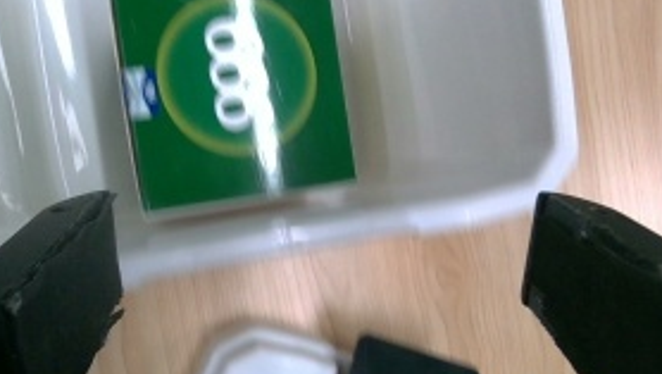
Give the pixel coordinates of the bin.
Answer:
[501, 184]

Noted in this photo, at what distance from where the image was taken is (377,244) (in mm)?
274

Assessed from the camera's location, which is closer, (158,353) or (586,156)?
(158,353)

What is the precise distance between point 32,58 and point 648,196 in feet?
1.13

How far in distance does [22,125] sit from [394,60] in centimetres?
18.3

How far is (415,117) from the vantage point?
274mm

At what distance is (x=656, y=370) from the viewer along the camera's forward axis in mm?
71

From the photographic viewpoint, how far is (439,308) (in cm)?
28.3

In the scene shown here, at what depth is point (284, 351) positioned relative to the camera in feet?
0.76

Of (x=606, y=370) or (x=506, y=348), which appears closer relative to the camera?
(x=606, y=370)

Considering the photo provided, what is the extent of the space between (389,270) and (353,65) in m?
0.11

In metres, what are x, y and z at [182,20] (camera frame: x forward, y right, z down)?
(0.174, -0.051, -0.057)

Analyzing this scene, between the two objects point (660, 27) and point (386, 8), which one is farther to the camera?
point (660, 27)

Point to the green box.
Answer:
(232, 77)

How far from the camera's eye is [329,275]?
0.27 meters

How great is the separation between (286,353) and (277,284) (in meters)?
0.04

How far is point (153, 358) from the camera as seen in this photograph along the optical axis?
23.9 cm

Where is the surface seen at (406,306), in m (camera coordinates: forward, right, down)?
(0.277, 0.039, 0.063)

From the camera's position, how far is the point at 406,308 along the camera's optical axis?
277 millimetres
